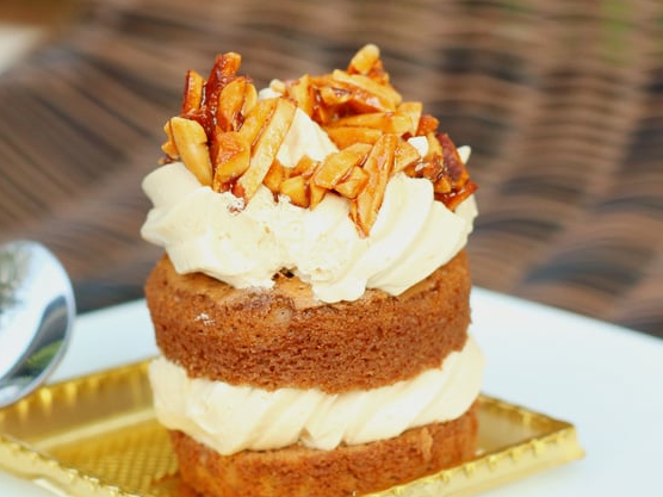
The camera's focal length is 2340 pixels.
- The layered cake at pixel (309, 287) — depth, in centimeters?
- Roughly 43.3 cm.
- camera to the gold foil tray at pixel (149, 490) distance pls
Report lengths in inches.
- It's about 17.9 in away.
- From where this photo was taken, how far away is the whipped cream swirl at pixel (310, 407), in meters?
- Around 0.440 m.
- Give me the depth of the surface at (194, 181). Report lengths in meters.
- The camera is 0.440 m from the surface at (194, 181).
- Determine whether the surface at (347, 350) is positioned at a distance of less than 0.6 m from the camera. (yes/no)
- Yes.
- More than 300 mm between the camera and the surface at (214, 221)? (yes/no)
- Yes.
